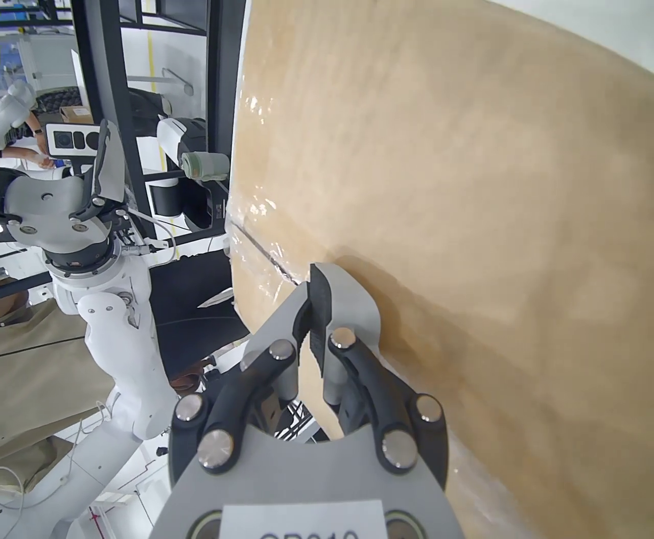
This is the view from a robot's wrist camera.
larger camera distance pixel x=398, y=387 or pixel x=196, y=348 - pixel x=196, y=348
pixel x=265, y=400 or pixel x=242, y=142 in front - pixel x=265, y=400
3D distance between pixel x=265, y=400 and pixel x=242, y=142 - 13.3cm
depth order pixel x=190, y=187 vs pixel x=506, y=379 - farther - pixel x=190, y=187
